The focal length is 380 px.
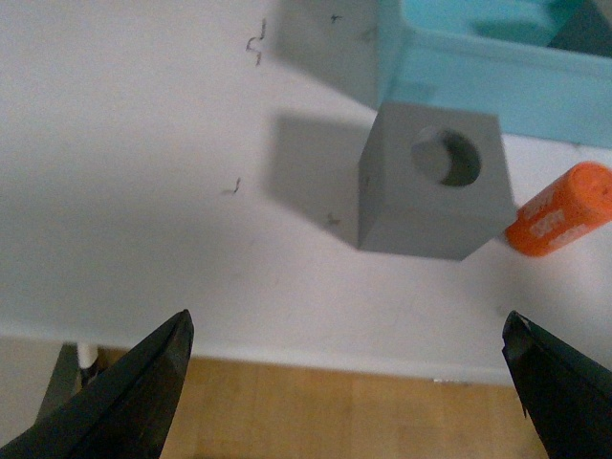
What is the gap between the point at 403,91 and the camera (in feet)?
1.11

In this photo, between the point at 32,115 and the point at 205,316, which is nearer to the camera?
the point at 205,316

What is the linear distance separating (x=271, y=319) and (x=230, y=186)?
0.395ft

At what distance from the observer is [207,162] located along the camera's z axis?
0.34 m

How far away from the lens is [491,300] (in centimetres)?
30.8

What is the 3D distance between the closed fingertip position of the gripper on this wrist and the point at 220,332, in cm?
19.6

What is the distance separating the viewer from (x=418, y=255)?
1.018 ft

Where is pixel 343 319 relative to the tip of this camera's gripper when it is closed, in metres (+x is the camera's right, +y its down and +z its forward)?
(0.020, 0.043, 0.188)

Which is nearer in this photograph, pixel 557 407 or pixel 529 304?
pixel 557 407

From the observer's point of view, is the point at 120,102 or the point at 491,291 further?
the point at 120,102

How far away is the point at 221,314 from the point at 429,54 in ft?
0.84

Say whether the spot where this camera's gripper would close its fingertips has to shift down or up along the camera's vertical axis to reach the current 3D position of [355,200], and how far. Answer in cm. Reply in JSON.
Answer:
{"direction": "up", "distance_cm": 5.2}

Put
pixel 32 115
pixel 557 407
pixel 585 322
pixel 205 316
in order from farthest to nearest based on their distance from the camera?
pixel 32 115 → pixel 585 322 → pixel 205 316 → pixel 557 407

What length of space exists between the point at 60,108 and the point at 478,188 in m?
0.36

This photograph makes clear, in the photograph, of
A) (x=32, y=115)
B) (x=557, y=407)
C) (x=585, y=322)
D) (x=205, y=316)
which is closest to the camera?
(x=557, y=407)

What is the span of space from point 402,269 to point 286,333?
4.21 inches

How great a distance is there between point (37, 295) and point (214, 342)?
0.14 m

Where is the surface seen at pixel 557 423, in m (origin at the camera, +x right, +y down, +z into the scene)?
(0.054, 0.040, 0.081)

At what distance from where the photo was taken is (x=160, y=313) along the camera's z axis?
0.28 metres

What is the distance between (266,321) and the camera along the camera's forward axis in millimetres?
284

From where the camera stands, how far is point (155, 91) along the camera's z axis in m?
0.36

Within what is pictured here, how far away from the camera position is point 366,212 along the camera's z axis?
28.9cm

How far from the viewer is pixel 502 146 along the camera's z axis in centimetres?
27.5

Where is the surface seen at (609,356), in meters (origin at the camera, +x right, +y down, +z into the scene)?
(0.241, 0.096, 0.300)

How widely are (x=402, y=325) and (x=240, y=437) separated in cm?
74.8

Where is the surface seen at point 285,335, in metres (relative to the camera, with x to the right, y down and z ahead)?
(-0.015, 0.074, 0.281)

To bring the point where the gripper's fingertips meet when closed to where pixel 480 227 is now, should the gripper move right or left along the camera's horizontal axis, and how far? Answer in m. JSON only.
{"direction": "right", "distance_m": 0.110}
